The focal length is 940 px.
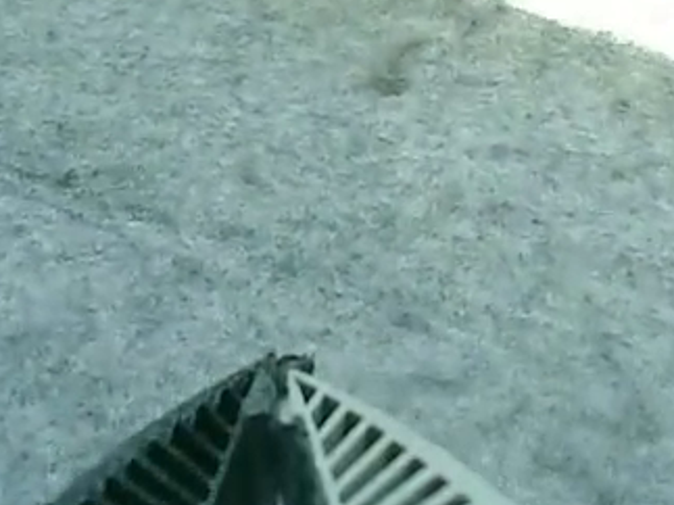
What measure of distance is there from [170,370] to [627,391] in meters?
0.105

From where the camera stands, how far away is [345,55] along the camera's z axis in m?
0.278

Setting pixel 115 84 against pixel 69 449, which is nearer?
pixel 69 449

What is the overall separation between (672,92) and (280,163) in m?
0.121

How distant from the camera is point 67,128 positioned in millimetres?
252

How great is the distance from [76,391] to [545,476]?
10.5cm

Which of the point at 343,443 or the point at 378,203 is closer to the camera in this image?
the point at 343,443

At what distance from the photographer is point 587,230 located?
24.6cm

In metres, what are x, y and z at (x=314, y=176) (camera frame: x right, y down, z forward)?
(-0.006, -0.020, 0.249)

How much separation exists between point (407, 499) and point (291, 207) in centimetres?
14.7

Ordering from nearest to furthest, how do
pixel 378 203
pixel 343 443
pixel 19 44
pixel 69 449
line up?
pixel 343 443 < pixel 69 449 < pixel 378 203 < pixel 19 44

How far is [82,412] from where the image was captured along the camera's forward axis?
20.6cm

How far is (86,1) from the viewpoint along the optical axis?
0.928 feet

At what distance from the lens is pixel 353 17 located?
0.945 ft

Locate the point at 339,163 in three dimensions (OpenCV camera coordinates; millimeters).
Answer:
(1, -24, 252)

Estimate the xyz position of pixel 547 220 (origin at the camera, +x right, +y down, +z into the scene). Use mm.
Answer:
(55, -9, 247)

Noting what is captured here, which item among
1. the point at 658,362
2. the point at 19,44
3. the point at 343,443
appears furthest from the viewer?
the point at 19,44

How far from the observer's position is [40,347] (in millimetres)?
214

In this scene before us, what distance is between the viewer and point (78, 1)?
11.13 inches

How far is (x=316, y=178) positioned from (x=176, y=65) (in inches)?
2.24

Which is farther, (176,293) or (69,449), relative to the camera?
(176,293)

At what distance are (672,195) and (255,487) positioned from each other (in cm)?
17.4

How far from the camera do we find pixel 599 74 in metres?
0.282
